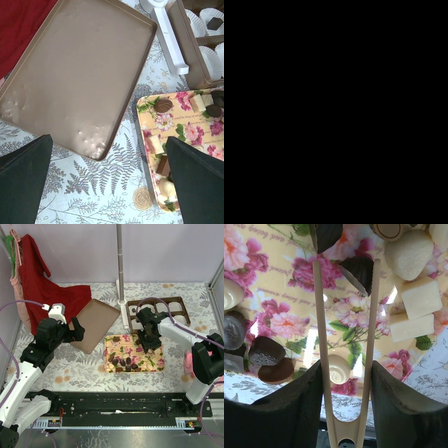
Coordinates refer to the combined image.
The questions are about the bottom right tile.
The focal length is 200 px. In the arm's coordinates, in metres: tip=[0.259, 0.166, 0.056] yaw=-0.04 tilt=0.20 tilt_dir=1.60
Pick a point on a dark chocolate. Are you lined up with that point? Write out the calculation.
Dark chocolate: pixel (360, 270)
Spot straight below the gripper: (348, 325)
Offset right in the picture: about 0.009 m
Offset up in the picture: about 0.058 m
Picture right, in the arm's axes = (cos(yaw), sin(yaw)) = (cos(-0.04), sin(-0.04)) = (0.999, -0.040)
Picture up, in the arm's axes = (-sin(yaw), cos(yaw)) = (0.040, 0.999)
Move = offset right * picture right + offset up * picture up = 0.009 * (0.999, -0.040) + 0.058 * (0.040, 0.999) = (0.011, 0.058) m
Goal = tip + move = (0.259, 0.166) + (0.011, 0.058) = (0.270, 0.224) m
Distance to move = sqrt(0.011^2 + 0.058^2) = 0.059 m
Lined up (within 0.02 m)? 0.059 >= 0.02, so no
